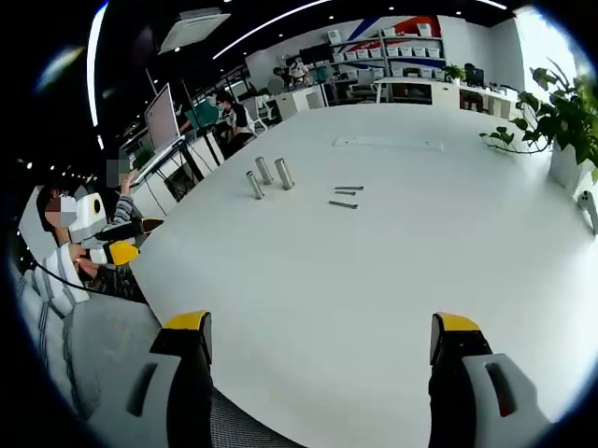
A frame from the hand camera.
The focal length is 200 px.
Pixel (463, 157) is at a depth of 34.0 centimeters.
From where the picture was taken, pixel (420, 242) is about 23.2 centimeters away.
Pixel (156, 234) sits 49.1 centimeters from the camera.
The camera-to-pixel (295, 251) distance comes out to 28.3 centimeters.
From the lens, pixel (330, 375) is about 15.2 centimeters away.
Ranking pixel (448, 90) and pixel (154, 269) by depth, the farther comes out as pixel (448, 90).
